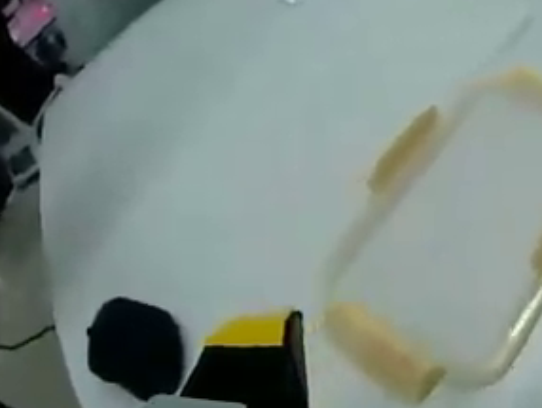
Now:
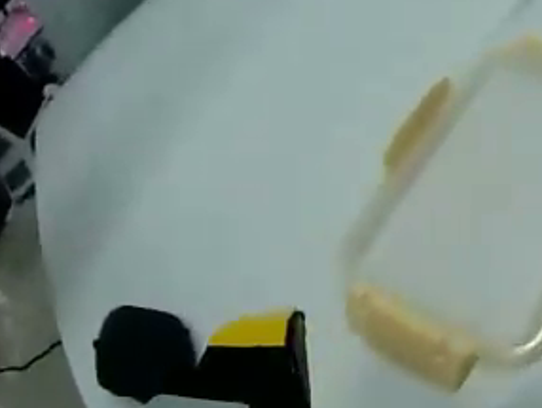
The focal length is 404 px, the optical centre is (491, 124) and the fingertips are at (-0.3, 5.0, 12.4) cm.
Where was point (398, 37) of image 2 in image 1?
[396, 60]
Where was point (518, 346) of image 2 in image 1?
[482, 365]
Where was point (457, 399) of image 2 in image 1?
out of view
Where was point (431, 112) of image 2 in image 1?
[417, 140]
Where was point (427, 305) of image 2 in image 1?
[399, 323]
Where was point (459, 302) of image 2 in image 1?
[429, 321]
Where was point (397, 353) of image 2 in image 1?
[367, 367]
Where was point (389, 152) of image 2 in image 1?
[373, 177]
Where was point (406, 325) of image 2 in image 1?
[378, 340]
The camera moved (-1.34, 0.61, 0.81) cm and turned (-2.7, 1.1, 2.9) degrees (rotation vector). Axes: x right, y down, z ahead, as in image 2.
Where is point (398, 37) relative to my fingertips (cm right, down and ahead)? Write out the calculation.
In image 1: (396, 60)
Lens distortion: small
Corrected for the turn = (396, 60) rotated by (2.7, -1.1, -2.9) degrees = (383, 45)
Shift in x = 383 - 398 = -15 px
Pixels from centre = 383 - 491 = -108 px
Depth = (focal length * move right - pixels from centre * move ahead) / shift = (404 * (-1.34) - (-108) * 0.81) / (-15) = (-541.36 - (-87.48)) / (-15) = -453.88 / (-15) = 30.3 cm
Right of the camera ≈ -7.2 cm
Down from the camera ≈ -6.8 cm
Offset = (right, down, depth) - fingertips = (-7.2, -6.8, 30.3) - (-0.3, 5.0, 12.4) = (-6.9, -11.8, 17.9) cm
If I closed now, would that point be between the fingertips? no
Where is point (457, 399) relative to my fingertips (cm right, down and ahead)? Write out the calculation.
In image 1: out of view, so can't triangulate
Estimated depth ≈ 13.9 cm
Right of the camera ≈ -1.4 cm
Down from the camera ≈ 11.4 cm
Offset = (right, down, depth) - fingertips = (-1.4, 11.4, 13.9) - (-0.3, 5.0, 12.4) = (-1.1, 6.4, 1.5) cm
If I closed now, would that point be between the fingertips? no
